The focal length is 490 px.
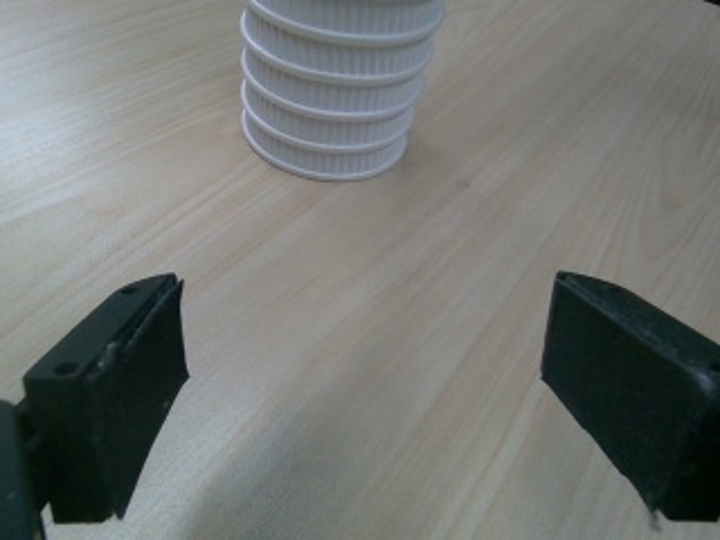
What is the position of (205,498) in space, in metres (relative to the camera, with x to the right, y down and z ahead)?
(-0.040, 0.060, 0.124)

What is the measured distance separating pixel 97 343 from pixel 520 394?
0.435 feet

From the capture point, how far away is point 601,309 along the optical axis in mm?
83

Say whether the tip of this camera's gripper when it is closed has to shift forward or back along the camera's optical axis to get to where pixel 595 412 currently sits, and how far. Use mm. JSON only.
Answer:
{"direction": "back", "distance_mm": 29}

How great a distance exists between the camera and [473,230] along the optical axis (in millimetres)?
208

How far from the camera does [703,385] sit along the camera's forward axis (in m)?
0.065

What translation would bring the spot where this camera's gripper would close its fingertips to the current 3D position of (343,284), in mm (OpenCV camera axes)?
(-6, -2, 63)

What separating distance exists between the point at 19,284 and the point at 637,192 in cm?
26.7

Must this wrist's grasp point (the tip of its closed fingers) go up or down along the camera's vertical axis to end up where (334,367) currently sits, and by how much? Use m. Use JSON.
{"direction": "down", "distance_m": 0.024}

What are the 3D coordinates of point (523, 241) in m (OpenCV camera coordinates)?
(0.067, -0.012, 0.209)

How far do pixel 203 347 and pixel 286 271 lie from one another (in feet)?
0.138

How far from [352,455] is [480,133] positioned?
0.182 meters

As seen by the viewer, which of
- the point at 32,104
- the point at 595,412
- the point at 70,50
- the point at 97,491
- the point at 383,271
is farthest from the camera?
the point at 70,50

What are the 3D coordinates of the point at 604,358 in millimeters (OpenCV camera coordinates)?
(39, 14, 82)

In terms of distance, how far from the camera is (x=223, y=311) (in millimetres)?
161

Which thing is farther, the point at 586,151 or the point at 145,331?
the point at 586,151

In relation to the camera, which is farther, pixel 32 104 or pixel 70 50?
pixel 70 50

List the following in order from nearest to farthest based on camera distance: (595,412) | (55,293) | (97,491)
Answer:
1. (97,491)
2. (595,412)
3. (55,293)

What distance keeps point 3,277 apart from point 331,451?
0.400 ft

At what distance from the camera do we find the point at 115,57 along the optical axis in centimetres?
24.6

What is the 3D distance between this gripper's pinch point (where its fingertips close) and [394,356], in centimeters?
5.3

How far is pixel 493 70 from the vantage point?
0.998 ft

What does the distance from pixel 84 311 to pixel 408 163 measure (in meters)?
0.150

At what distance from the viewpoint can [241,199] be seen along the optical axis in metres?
0.196

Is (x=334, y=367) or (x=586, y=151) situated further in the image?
(x=586, y=151)

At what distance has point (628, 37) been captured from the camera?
373mm

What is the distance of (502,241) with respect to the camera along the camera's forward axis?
0.206 metres
